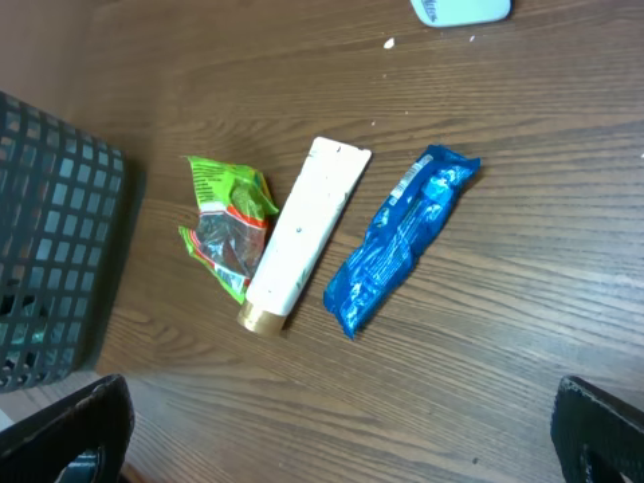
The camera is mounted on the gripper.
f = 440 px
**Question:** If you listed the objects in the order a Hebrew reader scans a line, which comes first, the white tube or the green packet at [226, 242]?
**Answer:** the white tube

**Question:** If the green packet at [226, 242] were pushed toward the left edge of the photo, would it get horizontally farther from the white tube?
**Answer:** yes

